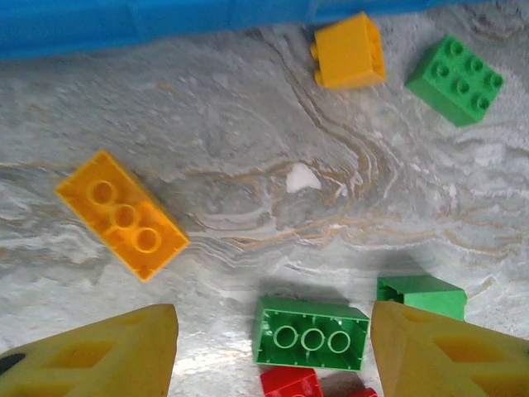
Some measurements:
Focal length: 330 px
**How far ahead along the tool axis is the orange-yellow lego located at [103, 193] from the TCP?**
Still 0.079 meters.

**tool tip to the green lego located at [450, 78], distance please**
It measures 0.181 meters.

**What forward advance puts the fingertips level with the green brick located at [426, 293]?**
The green brick located at [426, 293]: 0.073 meters.

